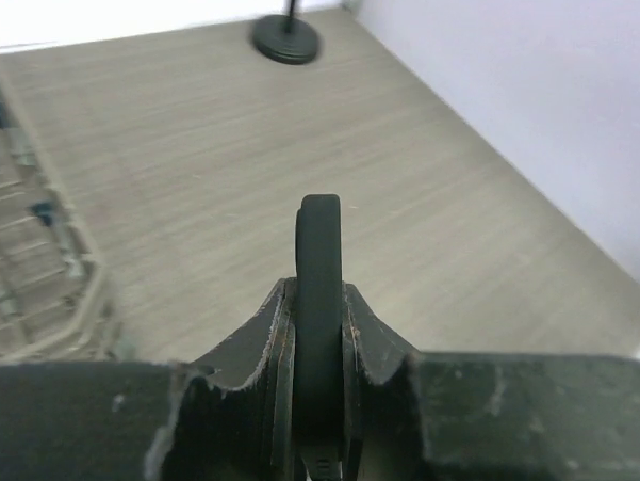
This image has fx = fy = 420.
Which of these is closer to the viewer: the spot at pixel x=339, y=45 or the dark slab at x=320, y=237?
The dark slab at x=320, y=237

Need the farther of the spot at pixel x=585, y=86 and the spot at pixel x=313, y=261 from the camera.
The spot at pixel x=585, y=86

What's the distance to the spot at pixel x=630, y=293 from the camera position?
52.2 centimeters

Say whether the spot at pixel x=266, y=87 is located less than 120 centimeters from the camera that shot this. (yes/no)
Yes

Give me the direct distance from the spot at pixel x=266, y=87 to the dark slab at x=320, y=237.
51.4 centimeters

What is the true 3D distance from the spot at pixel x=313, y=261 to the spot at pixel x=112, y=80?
52.0 centimeters

